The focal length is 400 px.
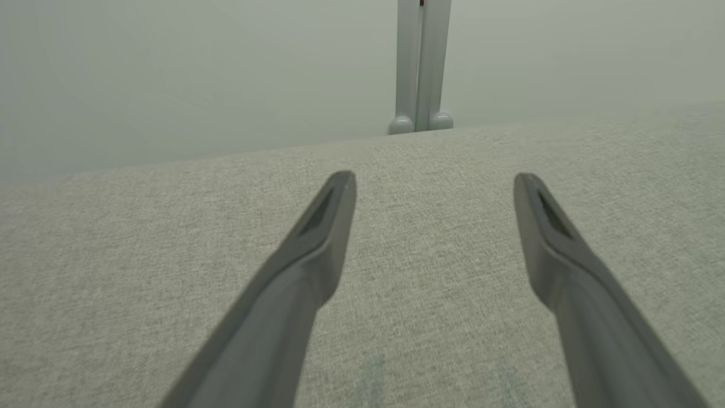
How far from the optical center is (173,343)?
163 mm

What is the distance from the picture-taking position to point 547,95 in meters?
0.64

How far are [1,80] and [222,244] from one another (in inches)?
19.05

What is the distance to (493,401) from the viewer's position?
0.447ft

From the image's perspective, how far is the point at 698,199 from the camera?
0.22 m

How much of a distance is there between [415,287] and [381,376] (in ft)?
0.14

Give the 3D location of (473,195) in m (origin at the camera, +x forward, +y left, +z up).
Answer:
(0.230, -0.065, 0.005)

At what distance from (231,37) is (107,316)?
420mm

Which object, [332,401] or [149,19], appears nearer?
[332,401]

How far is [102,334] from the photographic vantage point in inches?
6.65

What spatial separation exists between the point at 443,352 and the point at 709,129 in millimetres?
338

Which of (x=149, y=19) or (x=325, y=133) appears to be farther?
(x=325, y=133)

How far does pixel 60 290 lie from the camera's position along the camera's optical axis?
0.621 feet

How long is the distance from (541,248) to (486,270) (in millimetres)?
106

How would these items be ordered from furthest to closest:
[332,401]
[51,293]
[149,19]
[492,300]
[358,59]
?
[358,59]
[149,19]
[51,293]
[492,300]
[332,401]

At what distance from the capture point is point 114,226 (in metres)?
0.23

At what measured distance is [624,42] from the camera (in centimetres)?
59.8

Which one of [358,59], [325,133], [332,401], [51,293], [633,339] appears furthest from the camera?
[325,133]

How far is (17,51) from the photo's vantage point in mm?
478

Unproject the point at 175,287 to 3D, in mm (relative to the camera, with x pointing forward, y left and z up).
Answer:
(185, 79, -35)

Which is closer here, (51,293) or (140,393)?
(140,393)

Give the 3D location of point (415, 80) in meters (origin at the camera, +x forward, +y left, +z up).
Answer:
(0.582, -0.080, 0.187)

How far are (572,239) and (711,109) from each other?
43.0 centimetres
